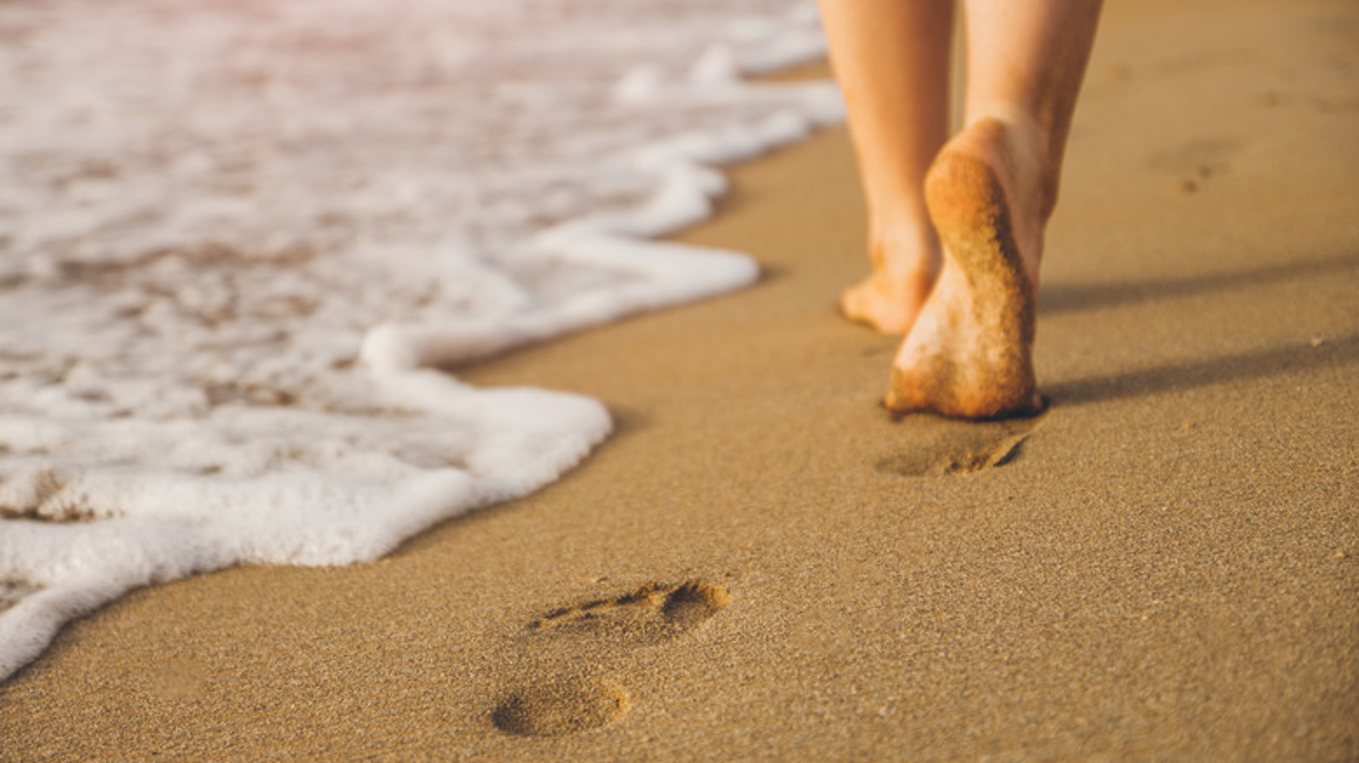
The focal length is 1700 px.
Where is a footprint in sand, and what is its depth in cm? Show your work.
Pixel: (614, 631)
Edges: (502, 730), (706, 580)
Size in pixels = sqrt((706 - 502)**2 + (730 - 580)**2) = 253 px
Physical size ~ 13.0 cm
Distance from the camera = focal length * physical size / size in pixels = 1700 * 13.0 / 253 = 87.4 cm
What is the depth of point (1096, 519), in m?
0.890
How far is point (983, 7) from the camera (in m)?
1.003
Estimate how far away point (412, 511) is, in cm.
102.4
